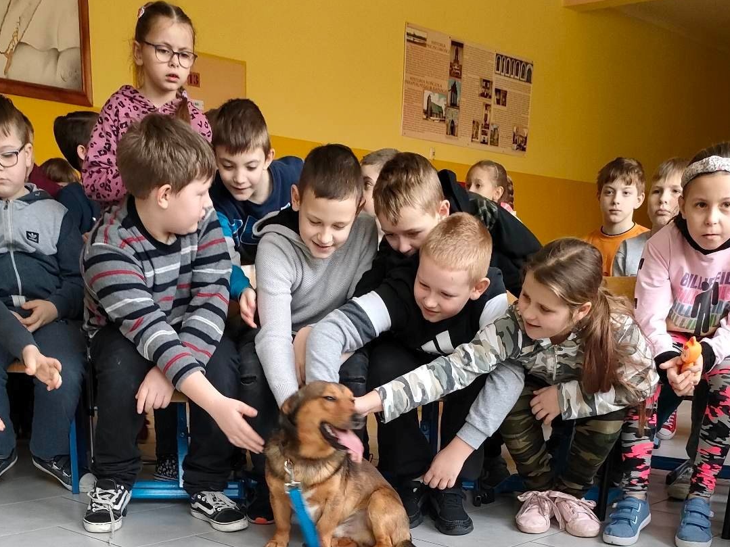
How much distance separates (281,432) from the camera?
1963mm

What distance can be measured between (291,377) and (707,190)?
1335 mm

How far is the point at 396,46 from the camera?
6.41 meters

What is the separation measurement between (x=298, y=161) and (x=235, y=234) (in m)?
0.51

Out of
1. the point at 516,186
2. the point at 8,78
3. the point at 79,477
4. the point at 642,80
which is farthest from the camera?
the point at 642,80

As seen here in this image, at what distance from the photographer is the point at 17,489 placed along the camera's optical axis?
2.52 meters

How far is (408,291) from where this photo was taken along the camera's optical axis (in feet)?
7.62

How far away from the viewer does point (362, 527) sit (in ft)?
6.70

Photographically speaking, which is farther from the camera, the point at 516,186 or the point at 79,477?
the point at 516,186

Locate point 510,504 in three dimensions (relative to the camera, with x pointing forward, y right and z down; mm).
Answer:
(2558, 461, 732)

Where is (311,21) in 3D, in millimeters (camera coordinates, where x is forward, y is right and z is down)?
(5777, -383, -1793)

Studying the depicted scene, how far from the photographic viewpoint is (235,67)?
5259 millimetres

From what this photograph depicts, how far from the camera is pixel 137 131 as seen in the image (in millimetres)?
2237

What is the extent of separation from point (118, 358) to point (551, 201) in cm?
652

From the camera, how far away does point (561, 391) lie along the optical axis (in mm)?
2263

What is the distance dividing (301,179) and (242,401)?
0.66m

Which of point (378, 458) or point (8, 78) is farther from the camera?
point (8, 78)

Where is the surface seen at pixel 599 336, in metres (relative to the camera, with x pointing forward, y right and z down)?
(2.16, 0.62, 0.17)

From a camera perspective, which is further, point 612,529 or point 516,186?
point 516,186

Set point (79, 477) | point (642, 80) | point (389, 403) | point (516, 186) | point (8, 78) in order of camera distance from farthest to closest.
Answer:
1. point (642, 80)
2. point (516, 186)
3. point (8, 78)
4. point (79, 477)
5. point (389, 403)

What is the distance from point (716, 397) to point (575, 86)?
6.48 meters

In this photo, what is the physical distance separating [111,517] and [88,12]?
10.8 feet

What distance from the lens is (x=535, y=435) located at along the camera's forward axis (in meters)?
2.39
